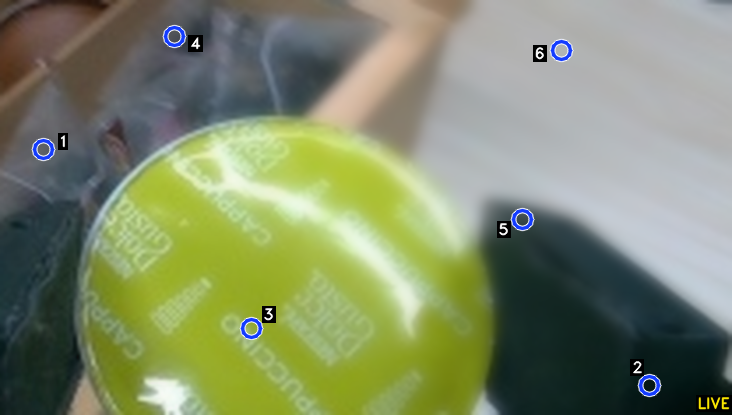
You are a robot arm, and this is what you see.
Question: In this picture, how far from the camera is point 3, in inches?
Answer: ~3.1 inches.

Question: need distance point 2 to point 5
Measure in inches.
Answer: ~1.0 inches.

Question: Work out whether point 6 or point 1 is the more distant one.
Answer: Point 6.

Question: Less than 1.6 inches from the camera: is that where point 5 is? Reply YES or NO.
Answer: NO.

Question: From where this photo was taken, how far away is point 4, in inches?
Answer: ~9.0 inches.

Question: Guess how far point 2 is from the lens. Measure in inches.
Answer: ~2.7 inches.

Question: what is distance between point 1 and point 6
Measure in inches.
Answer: ~8.6 inches.

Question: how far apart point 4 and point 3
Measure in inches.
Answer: ~6.7 inches.

